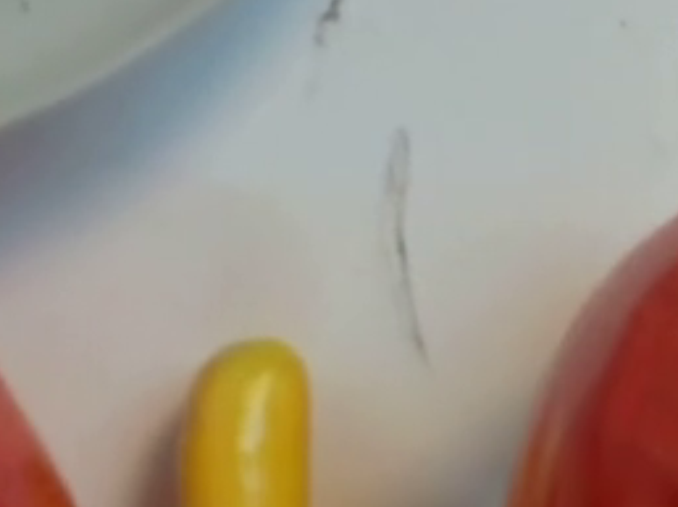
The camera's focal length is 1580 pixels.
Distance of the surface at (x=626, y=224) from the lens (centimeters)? 17.1 cm
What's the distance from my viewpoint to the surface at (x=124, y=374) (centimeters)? 17.7 cm
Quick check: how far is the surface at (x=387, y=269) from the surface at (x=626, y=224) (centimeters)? 2.7 cm
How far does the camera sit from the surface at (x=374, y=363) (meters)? 0.174 m
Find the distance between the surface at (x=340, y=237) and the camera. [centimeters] 17.4 cm
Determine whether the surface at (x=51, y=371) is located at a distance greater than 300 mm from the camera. no
